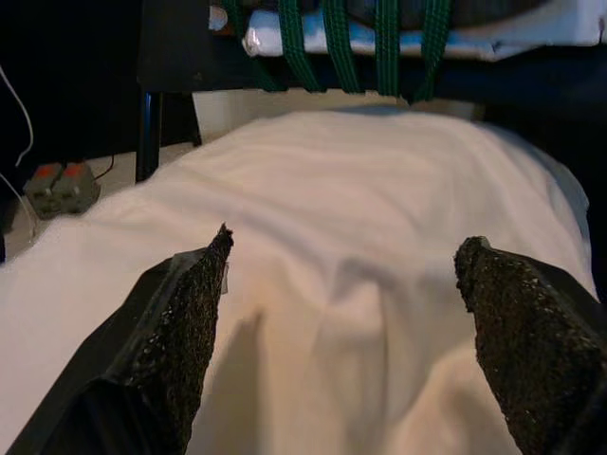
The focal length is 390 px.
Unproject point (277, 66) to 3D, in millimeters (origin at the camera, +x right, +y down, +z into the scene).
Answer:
(-22, -132, 326)

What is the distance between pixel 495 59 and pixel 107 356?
11.33 inches

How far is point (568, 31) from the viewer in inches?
9.44

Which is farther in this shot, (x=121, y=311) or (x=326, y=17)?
(x=326, y=17)

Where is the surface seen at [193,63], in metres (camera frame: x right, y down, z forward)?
(-0.100, -0.146, 0.351)

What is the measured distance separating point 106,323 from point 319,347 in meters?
0.079

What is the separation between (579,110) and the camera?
25.8 cm

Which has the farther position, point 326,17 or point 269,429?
point 326,17

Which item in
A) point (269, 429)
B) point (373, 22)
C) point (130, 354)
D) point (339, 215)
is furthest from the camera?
point (373, 22)

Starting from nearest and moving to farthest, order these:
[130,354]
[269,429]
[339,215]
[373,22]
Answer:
1. [130,354]
2. [269,429]
3. [339,215]
4. [373,22]

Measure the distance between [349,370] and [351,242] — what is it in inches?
2.13

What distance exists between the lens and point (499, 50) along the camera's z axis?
25.4 cm

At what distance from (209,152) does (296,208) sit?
0.108 m

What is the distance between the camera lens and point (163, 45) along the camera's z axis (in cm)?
35.6

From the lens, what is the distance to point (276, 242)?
16.5 cm

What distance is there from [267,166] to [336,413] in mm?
149

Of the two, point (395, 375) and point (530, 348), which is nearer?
point (530, 348)

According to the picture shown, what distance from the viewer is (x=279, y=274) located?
0.152 m

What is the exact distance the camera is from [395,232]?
179mm

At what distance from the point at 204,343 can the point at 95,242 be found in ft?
0.324

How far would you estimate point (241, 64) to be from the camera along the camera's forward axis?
33.6cm

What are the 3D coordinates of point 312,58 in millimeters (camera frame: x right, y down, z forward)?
(7, -129, 302)

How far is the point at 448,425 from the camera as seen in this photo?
5.37 inches
